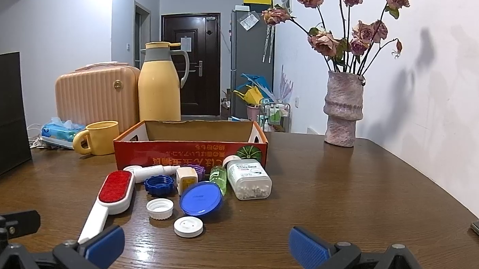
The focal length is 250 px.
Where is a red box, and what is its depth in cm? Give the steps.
Pixel: (172, 142)
Edges: (113, 145), (267, 147)
Size in the image = √((267 − 113)² + (147 − 145)²) = 154 px
Real size ≈ 32.1 cm
Depth = focal length × real size / size in the image = 250 × 32.1 / 154 = 52.1 cm
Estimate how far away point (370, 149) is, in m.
0.724
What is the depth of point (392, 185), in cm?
46.7
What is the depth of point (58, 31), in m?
2.530
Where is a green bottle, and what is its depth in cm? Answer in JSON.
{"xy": [221, 173], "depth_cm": 46.0}
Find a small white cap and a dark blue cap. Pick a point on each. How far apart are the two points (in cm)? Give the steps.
Small white cap: pixel (187, 227), depth ≈ 34.0 cm
Dark blue cap: pixel (200, 199), depth ≈ 38.0 cm
Offset in the image plane ≈ 3.8 cm
Depth offset = 38.0 − 34.0 = 4.0 cm
Total distance = √(offset in the image plane² + depth offset²) = √(3.8² + 4.0²) = 5.5 cm
